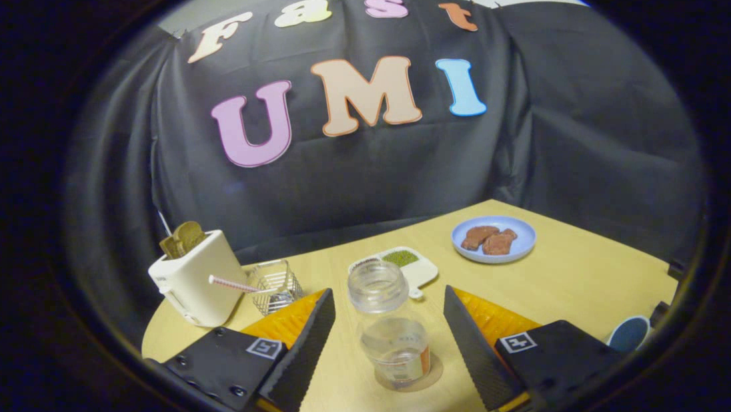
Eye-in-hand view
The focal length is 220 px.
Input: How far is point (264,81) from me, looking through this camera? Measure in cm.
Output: 53.0 cm from the camera.
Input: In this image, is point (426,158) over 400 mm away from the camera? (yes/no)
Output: yes
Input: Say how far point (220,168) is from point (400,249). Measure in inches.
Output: Straight line: 23.3 in.
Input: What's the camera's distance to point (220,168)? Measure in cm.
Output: It's 56.5 cm away.
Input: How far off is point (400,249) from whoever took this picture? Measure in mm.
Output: The camera is 430 mm from point (400,249).
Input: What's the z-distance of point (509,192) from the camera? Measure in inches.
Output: Depth: 31.7 in.
